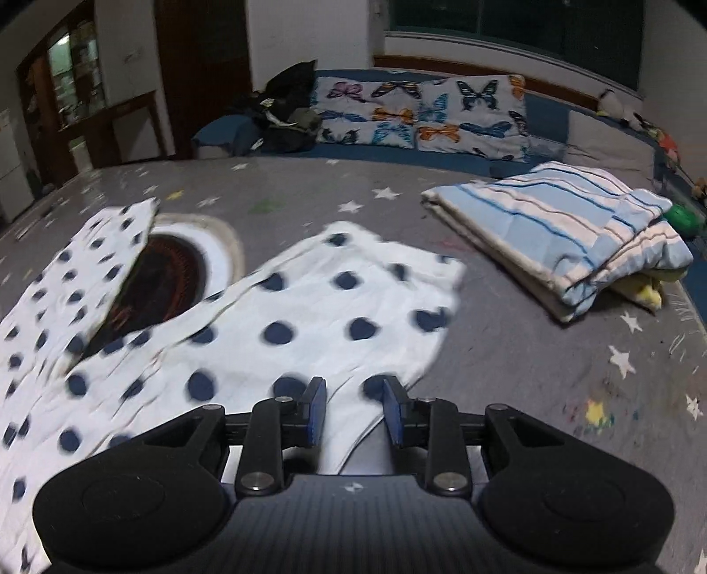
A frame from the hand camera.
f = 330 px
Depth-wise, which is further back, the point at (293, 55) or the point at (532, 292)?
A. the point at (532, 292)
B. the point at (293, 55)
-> B
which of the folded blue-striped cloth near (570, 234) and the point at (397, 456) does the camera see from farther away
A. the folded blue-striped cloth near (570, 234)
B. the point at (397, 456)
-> A
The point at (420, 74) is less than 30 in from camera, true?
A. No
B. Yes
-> A
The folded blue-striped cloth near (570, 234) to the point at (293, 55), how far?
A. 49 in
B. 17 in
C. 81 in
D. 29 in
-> C
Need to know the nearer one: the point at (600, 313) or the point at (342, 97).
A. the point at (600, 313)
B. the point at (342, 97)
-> A
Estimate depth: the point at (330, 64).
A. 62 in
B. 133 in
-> A
